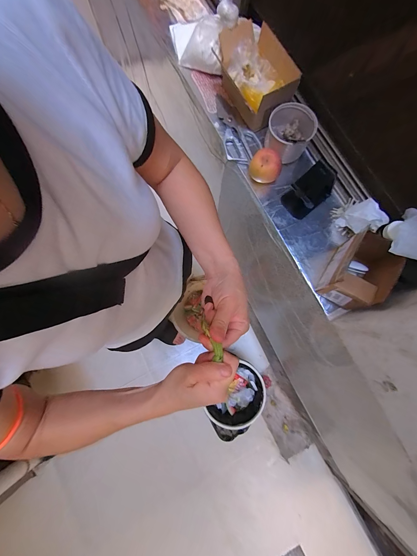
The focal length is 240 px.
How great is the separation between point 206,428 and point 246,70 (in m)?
1.440

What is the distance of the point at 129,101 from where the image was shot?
0.231 m

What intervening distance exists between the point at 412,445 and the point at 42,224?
2.239 ft

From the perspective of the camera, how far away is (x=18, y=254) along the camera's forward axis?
166mm

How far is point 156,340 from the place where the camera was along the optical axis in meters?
1.258

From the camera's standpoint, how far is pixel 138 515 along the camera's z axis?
118.9cm

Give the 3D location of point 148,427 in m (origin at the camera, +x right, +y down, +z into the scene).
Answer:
(-0.322, 0.805, 1.285)

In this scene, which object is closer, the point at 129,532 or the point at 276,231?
the point at 276,231

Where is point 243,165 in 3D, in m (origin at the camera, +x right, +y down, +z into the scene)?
(0.089, -0.288, 0.604)

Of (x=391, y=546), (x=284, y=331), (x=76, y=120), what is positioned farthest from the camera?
(x=391, y=546)

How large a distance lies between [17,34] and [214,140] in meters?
0.592

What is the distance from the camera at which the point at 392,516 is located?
28.50 inches

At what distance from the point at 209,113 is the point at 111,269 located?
58.2 cm

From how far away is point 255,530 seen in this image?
3.630 feet

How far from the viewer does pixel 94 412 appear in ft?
0.978

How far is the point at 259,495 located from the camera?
1143 millimetres

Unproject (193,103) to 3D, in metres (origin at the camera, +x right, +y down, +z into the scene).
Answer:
(-0.042, -0.497, 0.670)

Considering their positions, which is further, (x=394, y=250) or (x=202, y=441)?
(x=202, y=441)

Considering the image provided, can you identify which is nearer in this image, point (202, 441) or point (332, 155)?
point (332, 155)

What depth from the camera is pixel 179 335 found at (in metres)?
1.250

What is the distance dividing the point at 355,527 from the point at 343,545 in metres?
0.093

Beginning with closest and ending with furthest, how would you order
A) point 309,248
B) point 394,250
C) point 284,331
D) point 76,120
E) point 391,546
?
point 76,120 → point 394,250 → point 309,248 → point 284,331 → point 391,546

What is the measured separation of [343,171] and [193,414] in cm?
124.7
